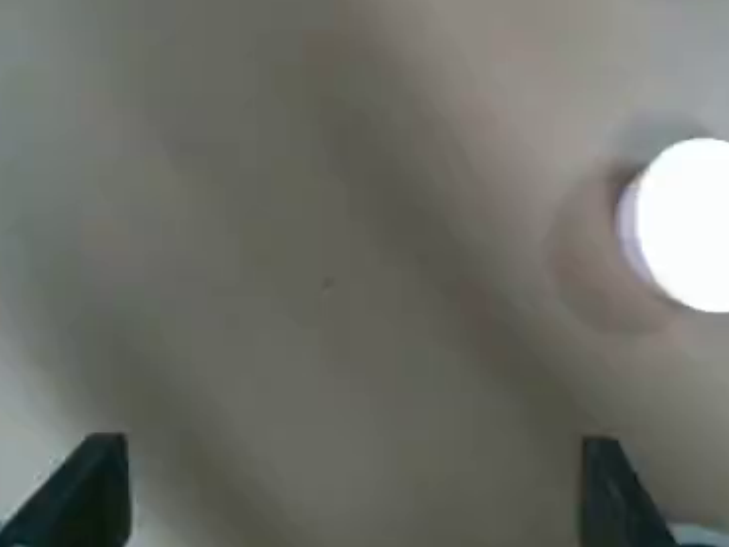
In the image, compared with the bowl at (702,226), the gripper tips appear lower.
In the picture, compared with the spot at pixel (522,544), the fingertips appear higher.
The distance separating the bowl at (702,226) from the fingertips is 0.428 m.
